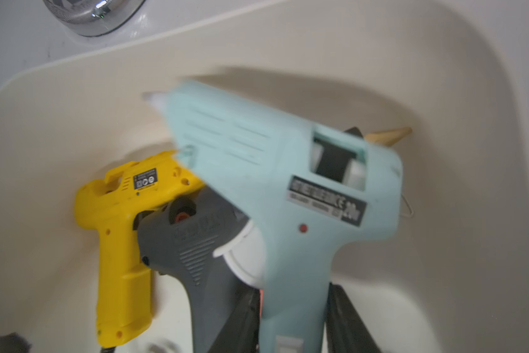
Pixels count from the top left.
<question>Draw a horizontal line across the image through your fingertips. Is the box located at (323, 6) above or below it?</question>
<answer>above</answer>
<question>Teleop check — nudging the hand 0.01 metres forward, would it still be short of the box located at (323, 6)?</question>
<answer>yes</answer>
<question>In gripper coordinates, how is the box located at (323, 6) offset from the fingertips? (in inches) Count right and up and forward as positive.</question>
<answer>(0.5, 4.0, 0.9)</answer>
